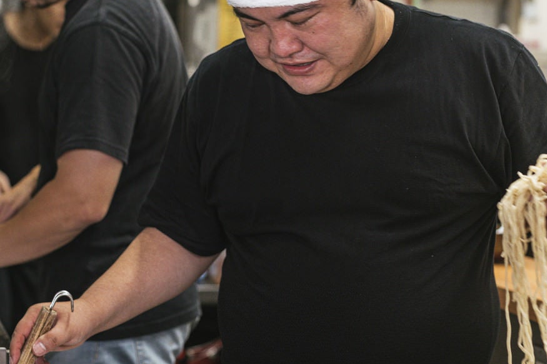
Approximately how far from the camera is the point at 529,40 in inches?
187

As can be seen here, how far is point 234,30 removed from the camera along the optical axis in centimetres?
407

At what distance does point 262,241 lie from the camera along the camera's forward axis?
64.0 inches

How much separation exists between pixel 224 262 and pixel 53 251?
1.92 feet

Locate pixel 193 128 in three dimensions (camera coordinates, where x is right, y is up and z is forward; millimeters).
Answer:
(-142, 95, 1707)

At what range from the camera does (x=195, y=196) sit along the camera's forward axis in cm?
172

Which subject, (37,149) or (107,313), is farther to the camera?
(37,149)

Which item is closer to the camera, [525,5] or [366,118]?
[366,118]

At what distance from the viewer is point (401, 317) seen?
4.99 ft

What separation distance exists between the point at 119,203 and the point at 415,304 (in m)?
0.87

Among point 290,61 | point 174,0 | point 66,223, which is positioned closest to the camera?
point 290,61

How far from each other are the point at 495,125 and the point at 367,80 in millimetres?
208

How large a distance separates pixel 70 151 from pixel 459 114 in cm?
87

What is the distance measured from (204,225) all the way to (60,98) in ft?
1.82

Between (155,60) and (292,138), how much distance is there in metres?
0.67

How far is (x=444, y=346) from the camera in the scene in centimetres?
155

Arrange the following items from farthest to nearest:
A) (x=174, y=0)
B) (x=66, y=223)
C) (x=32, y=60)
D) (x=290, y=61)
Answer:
1. (x=174, y=0)
2. (x=32, y=60)
3. (x=66, y=223)
4. (x=290, y=61)

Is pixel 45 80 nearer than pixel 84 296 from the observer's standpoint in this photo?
No

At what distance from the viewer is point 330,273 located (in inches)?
60.6

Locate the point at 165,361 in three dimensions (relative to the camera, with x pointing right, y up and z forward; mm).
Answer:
(-246, -407, 2210)

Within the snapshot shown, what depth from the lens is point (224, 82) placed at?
167cm

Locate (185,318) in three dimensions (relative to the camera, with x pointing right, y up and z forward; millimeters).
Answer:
(-203, -317, 2249)

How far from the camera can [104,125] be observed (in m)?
2.00
